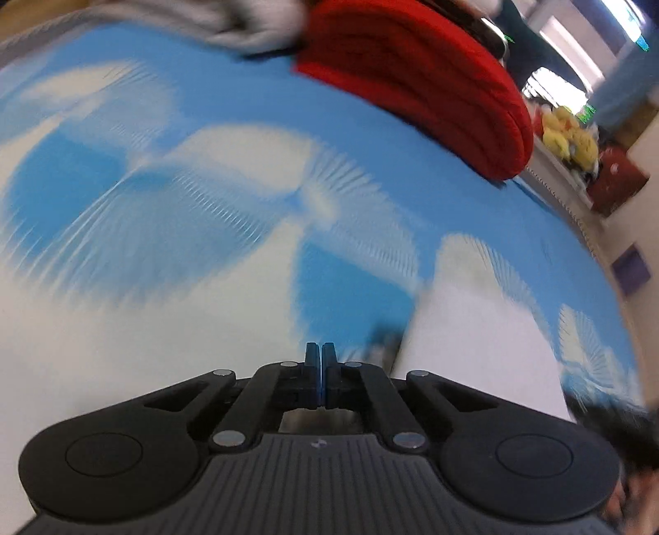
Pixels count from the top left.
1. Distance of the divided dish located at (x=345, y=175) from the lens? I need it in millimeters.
Not in the image
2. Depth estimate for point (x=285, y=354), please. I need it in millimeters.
215mm
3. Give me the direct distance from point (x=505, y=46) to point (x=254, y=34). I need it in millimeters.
579mm
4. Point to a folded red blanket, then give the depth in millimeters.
(x=412, y=82), 511mm
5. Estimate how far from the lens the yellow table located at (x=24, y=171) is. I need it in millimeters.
Not in frame
